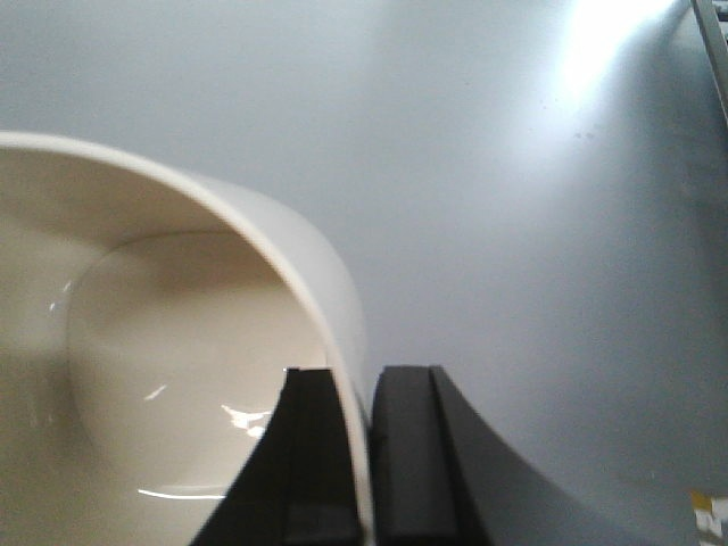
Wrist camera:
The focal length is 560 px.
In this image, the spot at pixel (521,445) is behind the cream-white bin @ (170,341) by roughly 862 millimetres.
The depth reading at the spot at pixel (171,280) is 165 millimetres.
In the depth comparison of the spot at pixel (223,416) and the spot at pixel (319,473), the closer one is the spot at pixel (319,473).
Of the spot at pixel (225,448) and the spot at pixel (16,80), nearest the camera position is the spot at pixel (225,448).
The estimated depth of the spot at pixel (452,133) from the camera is 1562 millimetres.
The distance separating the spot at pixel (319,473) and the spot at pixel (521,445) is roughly 1036 millimetres.
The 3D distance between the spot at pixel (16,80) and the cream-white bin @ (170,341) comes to 1770 millimetres.
